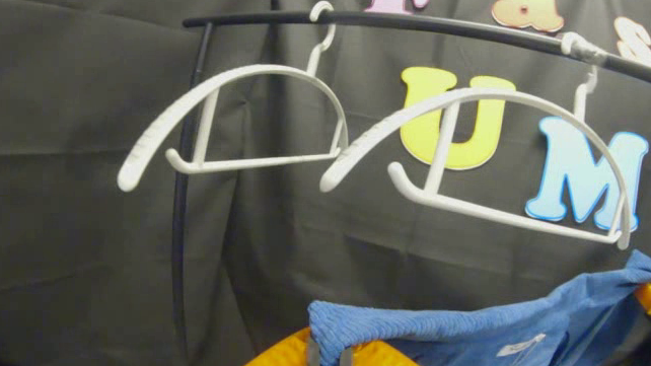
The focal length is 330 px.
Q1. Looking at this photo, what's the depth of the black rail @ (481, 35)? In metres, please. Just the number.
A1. 0.245

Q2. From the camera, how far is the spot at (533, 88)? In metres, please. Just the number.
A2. 0.756

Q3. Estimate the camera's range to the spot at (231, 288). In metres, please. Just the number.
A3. 1.095

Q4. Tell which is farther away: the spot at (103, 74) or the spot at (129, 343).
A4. spot at (129, 343)

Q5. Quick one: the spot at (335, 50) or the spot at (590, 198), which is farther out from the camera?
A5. spot at (335, 50)

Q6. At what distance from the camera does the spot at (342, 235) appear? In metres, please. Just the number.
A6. 0.939

